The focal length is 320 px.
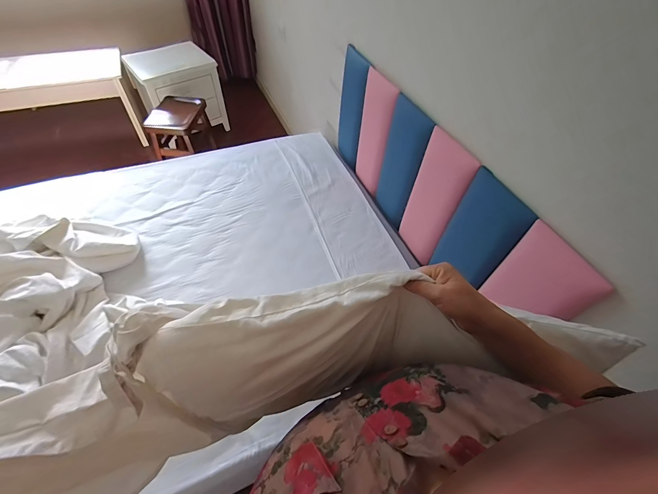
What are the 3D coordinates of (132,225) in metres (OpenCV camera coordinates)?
(-0.763, -0.084, 1.230)

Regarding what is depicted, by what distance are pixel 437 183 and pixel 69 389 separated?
1032 mm

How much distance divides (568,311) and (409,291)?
526 mm

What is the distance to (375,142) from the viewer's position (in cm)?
129.5

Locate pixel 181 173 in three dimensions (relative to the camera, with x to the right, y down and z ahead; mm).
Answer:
(-675, -337, 1453)

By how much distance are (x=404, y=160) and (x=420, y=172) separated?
0.083 meters

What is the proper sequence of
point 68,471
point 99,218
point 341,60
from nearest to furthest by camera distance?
point 68,471 → point 99,218 → point 341,60

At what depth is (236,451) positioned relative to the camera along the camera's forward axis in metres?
0.824

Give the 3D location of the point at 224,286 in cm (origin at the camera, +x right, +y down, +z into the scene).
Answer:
(-37.4, 14.2, 113.1)

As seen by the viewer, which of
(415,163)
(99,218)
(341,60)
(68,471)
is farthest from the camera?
(341,60)

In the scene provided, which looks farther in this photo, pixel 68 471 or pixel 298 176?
pixel 298 176

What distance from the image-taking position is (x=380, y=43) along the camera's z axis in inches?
47.48

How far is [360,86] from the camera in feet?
4.189

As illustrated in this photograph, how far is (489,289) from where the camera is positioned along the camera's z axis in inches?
33.51

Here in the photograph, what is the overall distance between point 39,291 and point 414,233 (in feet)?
3.874

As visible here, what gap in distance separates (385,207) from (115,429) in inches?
45.38

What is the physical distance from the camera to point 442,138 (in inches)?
37.68

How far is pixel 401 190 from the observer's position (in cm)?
124.5

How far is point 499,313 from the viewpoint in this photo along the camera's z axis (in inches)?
16.19

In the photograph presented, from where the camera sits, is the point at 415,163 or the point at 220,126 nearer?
the point at 415,163

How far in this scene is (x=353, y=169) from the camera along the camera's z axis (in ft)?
5.078

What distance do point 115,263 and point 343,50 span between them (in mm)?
1263
